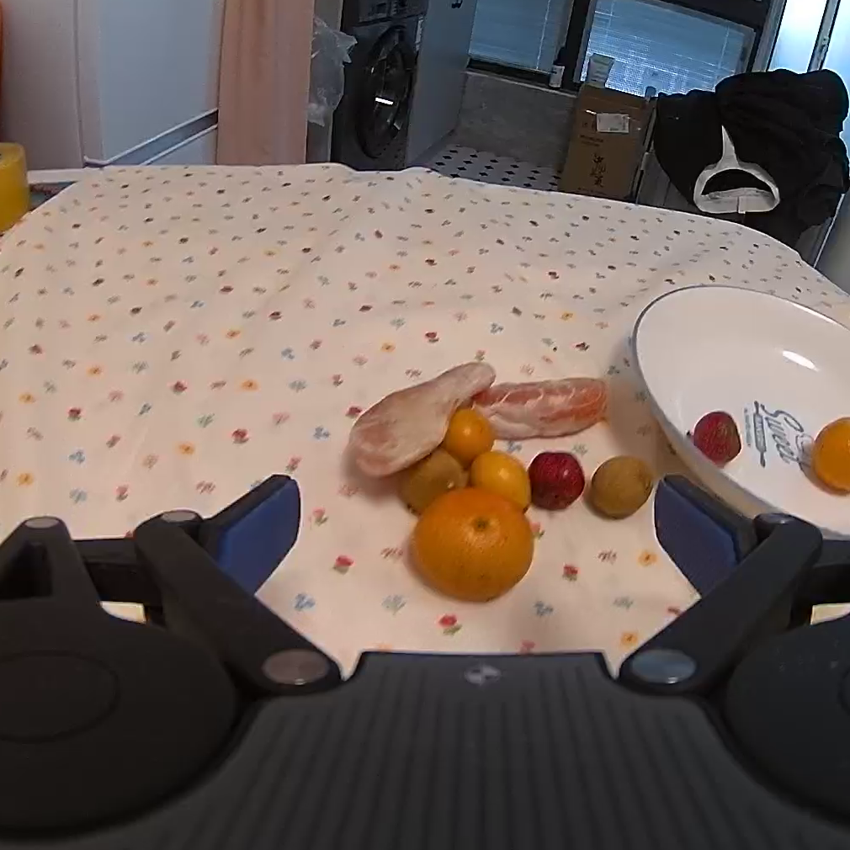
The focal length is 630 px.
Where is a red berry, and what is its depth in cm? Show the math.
Location: (554, 473)
Edges: (530, 483), (584, 477)
Size in pixels = sqrt((584 - 530)**2 + (483 - 477)**2) = 54 px
Physical size ~ 2.3 cm
Depth = focal length * physical size / size in pixels = 630 * 2.3 / 54 = 26.8 cm
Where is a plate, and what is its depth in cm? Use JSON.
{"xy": [764, 359], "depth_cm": 36.6}
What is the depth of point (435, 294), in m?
0.385
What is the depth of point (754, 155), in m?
1.133
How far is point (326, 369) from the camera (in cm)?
31.4
